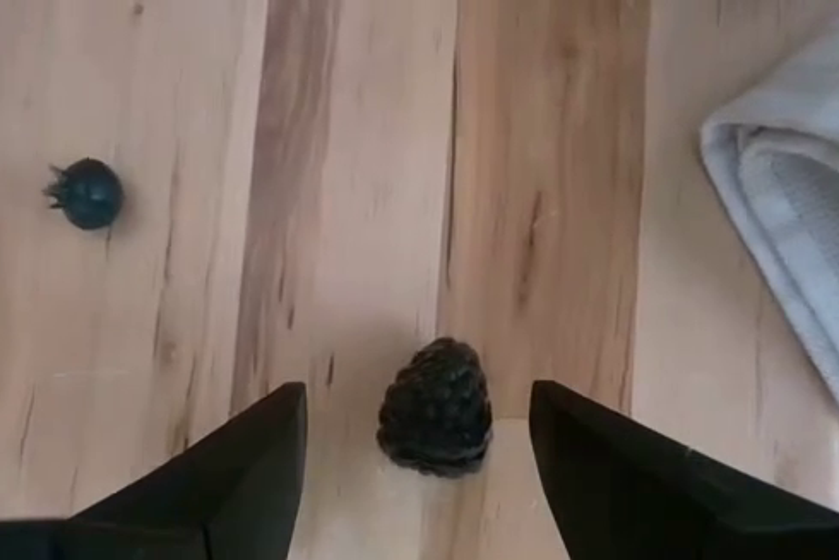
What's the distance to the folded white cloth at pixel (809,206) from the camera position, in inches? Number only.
4.4
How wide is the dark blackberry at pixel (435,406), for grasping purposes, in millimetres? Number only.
22
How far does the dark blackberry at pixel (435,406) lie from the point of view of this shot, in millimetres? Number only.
105
